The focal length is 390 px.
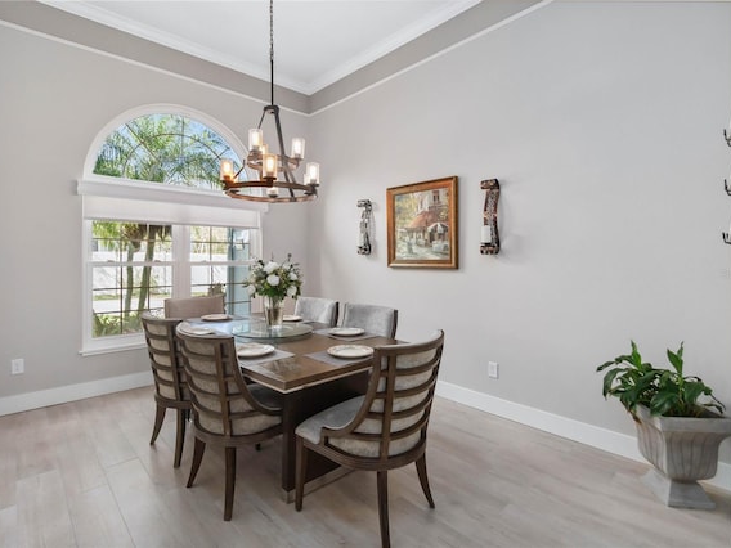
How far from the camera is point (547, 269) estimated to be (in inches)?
121

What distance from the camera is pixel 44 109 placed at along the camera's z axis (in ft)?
11.0

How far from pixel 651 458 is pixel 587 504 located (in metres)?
0.47

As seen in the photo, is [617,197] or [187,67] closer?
[617,197]

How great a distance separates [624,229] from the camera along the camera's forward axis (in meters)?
2.69

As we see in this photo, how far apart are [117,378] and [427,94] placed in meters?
4.14

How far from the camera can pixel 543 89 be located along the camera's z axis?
306 cm

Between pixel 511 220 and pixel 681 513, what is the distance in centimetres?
211

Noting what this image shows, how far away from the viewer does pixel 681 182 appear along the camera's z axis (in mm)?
2464

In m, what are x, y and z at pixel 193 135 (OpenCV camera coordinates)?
(-1.94, -1.56, 4.37)

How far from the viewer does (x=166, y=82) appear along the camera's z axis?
406 centimetres

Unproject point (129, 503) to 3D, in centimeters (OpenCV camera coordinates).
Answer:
(-127, 123, 207)

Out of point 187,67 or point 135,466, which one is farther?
point 187,67

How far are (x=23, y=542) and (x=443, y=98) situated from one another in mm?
4216

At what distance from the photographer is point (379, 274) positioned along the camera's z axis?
14.4 ft

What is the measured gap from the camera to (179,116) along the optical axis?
4.23 metres

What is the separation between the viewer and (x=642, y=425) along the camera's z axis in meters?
2.26

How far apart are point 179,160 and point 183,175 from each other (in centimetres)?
17

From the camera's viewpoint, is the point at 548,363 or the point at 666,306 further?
the point at 548,363

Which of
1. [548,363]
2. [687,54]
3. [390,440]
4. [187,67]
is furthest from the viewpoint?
[187,67]

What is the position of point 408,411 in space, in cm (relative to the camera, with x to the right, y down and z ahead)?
(20, 64, 185)

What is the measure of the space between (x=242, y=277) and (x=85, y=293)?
5.30 ft

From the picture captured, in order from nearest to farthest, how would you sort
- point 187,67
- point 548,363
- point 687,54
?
1. point 687,54
2. point 548,363
3. point 187,67
